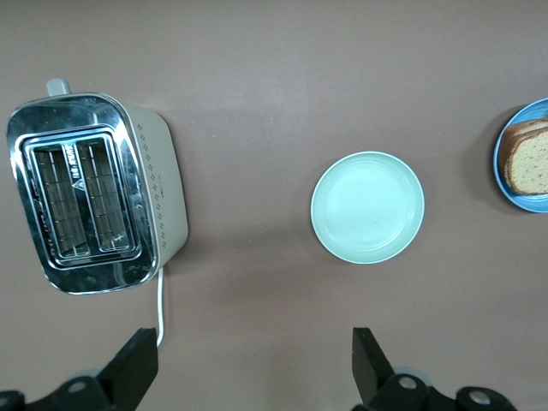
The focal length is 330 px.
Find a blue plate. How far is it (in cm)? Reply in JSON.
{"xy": [368, 199], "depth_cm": 59.2}
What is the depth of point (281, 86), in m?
0.565
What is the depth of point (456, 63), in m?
0.564
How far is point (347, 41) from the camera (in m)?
0.555
